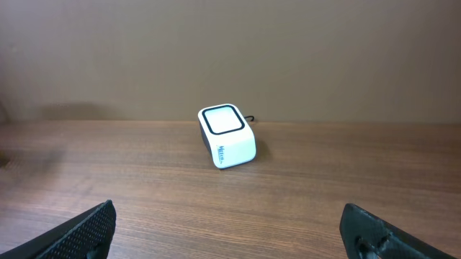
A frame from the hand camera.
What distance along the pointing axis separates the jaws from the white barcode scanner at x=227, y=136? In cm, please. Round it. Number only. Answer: 33
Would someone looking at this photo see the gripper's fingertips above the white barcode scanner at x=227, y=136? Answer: no
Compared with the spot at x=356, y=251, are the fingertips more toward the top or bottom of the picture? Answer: top
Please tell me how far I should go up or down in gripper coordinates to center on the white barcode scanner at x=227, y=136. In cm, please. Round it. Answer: 13 down
